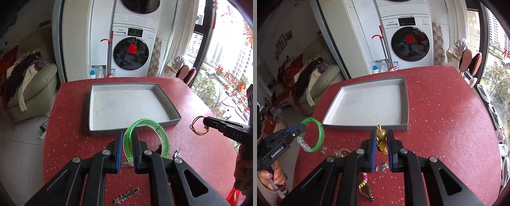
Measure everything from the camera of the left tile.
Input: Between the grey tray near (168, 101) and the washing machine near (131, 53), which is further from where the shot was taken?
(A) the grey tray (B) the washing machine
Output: B
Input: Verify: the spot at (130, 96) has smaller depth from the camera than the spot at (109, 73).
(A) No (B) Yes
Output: B
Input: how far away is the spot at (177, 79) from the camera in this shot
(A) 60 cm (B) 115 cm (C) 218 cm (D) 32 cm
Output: A
